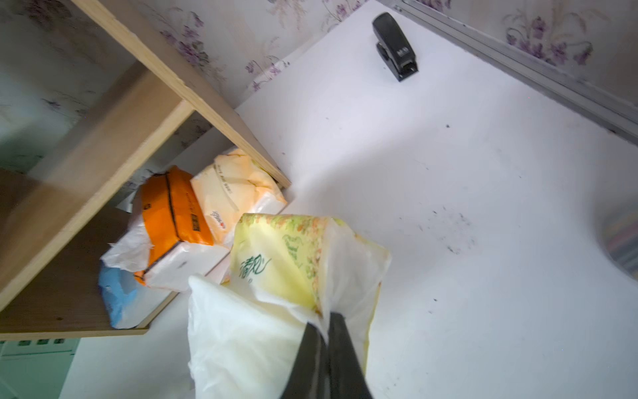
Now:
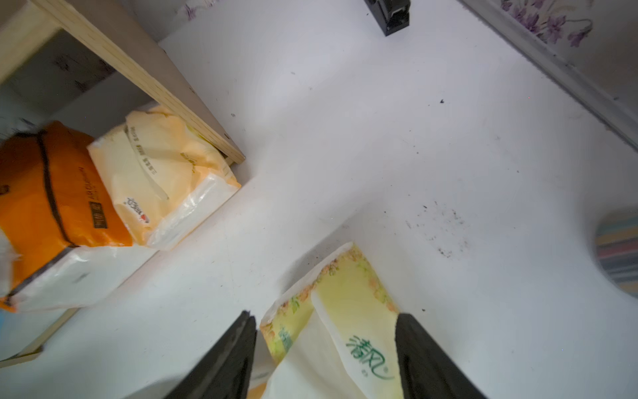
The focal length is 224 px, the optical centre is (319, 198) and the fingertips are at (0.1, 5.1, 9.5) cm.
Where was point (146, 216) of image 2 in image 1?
[224, 223]
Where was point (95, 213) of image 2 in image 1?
[194, 221]
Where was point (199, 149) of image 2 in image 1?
[259, 176]
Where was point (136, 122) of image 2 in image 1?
[220, 161]
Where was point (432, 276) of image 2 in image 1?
[442, 270]
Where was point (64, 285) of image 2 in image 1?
[173, 268]
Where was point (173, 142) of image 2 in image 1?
[243, 173]
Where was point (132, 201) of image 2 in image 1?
[216, 213]
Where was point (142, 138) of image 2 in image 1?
[224, 171]
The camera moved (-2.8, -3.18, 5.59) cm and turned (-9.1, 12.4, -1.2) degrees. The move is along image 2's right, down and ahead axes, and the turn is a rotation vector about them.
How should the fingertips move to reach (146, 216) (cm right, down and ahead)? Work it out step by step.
Same point in image 1: (224, 223)
Lens distortion: small
Without the rotation = (224, 223) rotated by (9.1, -12.4, 1.2) degrees = (160, 185)
Disparity in y = 185 - 216 = -31 px
Pixels from centre = 185 - 198 = -13 px
Depth = (focal length * move down - pixels from centre * move ahead) / disparity = (224 * (-3.18) - (-13) * 5.59) / (-31) = (-712.32 - (-72.67)) / (-31) = -639.65 / (-31) = 20.6 cm
Right of the camera = (x - centre x) * depth / focal length = (146 - 319) * 20.6 / 224 = -15.9 cm
Down from the camera = (y - centre y) * depth / focal length = (216 - 198) * 20.6 / 224 = 1.7 cm
From the fingertips = (right, down, depth) - fingertips = (-15.9, 1.7, 20.6) - (0.1, 5.1, 9.5) = (-16.0, -3.4, 11.1) cm
Between the fingers? no
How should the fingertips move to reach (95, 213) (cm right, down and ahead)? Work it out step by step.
Same point in image 1: (194, 221)
Lens distortion: small
Without the rotation = (194, 221) rotated by (9.1, -12.4, 1.2) degrees = (121, 182)
Disparity in y = 182 - 213 = -31 px
Pixels from centre = 182 - 198 = -16 px
Depth = (focal length * move down - pixels from centre * move ahead) / disparity = (224 * (-3.18) - (-16) * 5.59) / (-31) = (-712.32 - (-89.44)) / (-31) = -622.88 / (-31) = 20.1 cm
Right of the camera ≈ -20.3 cm
Down from the camera ≈ 1.3 cm
From the fingertips = (right, down, depth) - fingertips = (-20.3, 1.3, 20.1) - (0.1, 5.1, 9.5) = (-20.4, -3.8, 10.6) cm
Between the fingers? no
